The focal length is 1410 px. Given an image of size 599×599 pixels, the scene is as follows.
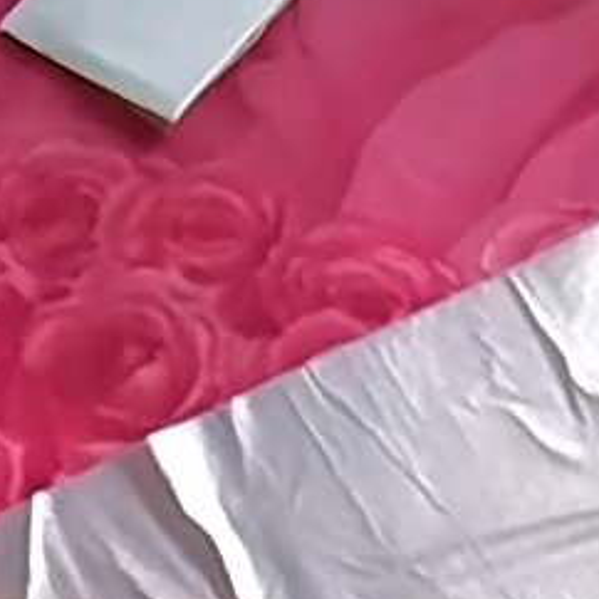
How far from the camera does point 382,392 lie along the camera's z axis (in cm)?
38.1

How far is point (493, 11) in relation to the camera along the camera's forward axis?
43.5 cm

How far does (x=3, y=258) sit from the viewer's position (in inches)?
15.37

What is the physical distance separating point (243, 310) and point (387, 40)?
99mm

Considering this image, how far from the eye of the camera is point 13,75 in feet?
1.361

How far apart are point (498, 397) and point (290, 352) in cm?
5.7

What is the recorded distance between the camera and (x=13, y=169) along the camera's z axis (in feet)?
1.318

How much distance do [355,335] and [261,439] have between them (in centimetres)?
4.0

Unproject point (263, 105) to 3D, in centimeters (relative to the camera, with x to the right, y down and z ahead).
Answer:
(-1.1, -5.8, 41.6)

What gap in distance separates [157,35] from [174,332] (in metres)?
0.093

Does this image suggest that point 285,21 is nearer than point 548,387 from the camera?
No

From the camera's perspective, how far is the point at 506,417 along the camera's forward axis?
0.382 m

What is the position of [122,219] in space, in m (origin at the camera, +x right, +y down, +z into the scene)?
(-0.050, -0.023, 0.397)

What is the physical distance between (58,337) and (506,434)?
4.83 inches

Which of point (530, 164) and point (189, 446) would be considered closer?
point (189, 446)

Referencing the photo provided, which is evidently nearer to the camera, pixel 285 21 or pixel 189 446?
pixel 189 446

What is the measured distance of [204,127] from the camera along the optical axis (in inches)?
16.14

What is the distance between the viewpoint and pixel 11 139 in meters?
0.405

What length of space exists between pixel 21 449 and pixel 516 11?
0.201 metres

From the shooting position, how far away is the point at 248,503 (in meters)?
0.366

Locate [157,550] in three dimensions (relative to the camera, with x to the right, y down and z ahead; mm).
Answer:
(-36, 63, 360)
